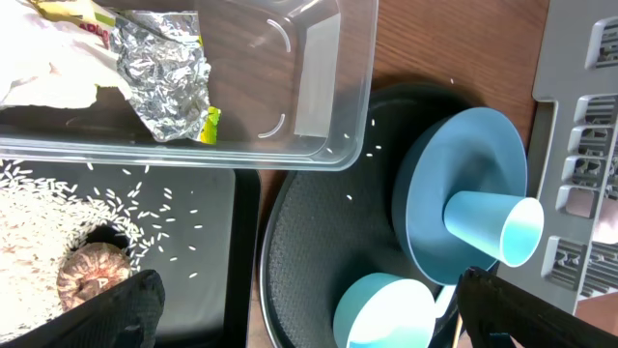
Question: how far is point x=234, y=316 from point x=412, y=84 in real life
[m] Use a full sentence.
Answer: Measured point to point, point x=412, y=84 and point x=234, y=316 are 0.291 m apart.

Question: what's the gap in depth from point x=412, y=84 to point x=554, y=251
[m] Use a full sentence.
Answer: Point x=554, y=251 is more remote from the camera than point x=412, y=84 by 0.086 m.

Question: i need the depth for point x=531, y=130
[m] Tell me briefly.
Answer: The photo places point x=531, y=130 at a depth of 0.467 m.

